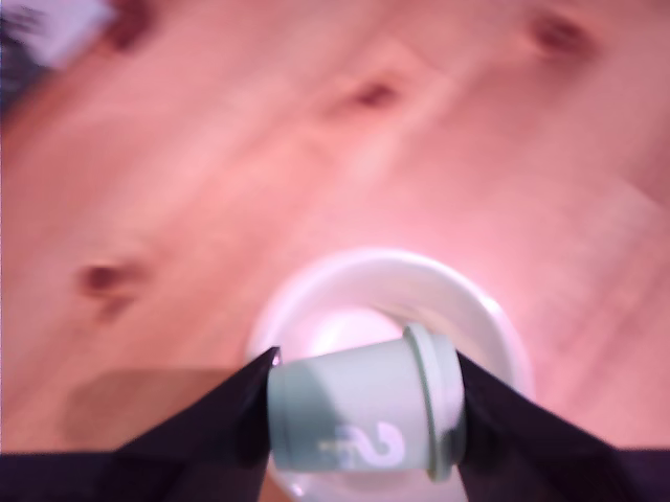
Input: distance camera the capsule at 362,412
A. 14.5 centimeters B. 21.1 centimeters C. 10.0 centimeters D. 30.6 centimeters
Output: C.
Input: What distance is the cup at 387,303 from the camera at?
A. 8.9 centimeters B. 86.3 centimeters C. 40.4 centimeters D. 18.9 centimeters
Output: D.
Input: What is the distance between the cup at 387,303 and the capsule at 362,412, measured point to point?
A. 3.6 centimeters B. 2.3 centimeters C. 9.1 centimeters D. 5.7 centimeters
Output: C.
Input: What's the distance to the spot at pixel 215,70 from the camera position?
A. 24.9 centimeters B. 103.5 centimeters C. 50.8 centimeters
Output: A.
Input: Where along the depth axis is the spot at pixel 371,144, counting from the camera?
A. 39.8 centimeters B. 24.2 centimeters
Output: B.
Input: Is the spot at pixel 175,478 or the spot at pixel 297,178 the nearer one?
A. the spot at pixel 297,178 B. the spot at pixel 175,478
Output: B.
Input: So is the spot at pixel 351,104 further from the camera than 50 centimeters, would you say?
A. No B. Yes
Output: A.
